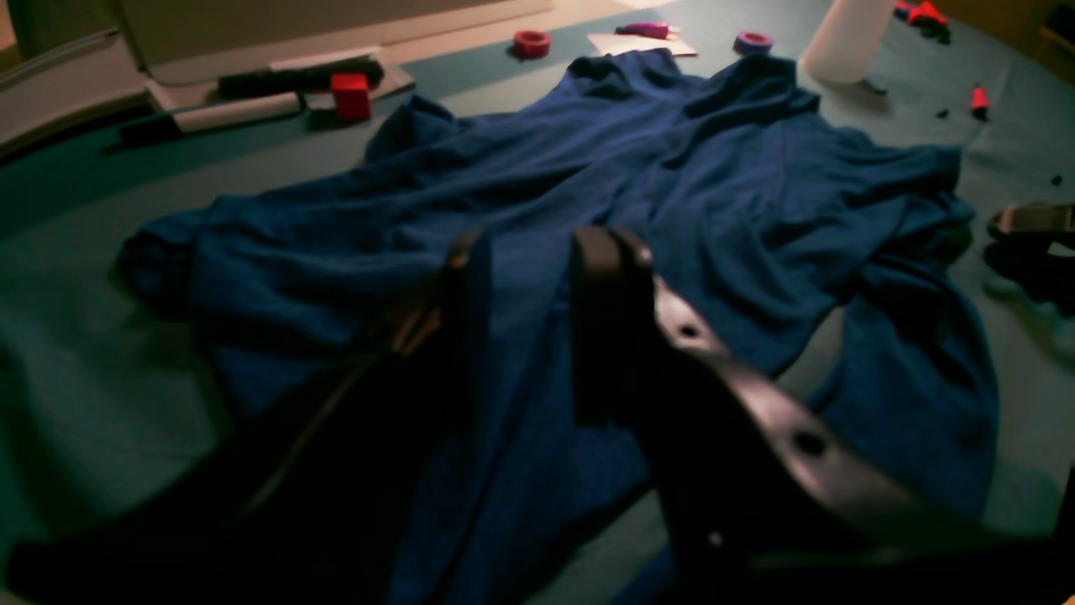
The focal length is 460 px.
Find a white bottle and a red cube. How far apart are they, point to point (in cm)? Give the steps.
White bottle: at (837, 57), depth ≈ 59.1 cm
Red cube: at (348, 82), depth ≈ 42.2 cm
Offset across the image ≈ 57.6 cm
Depth offset = 59.1 - 42.2 = 16.9 cm
Total distance = sqrt(offset across the image^2 + depth offset^2) = sqrt(57.6^2 + 16.9^2) = 60.0 cm
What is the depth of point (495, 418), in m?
0.239
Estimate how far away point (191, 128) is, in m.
0.388
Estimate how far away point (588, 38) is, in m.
0.634
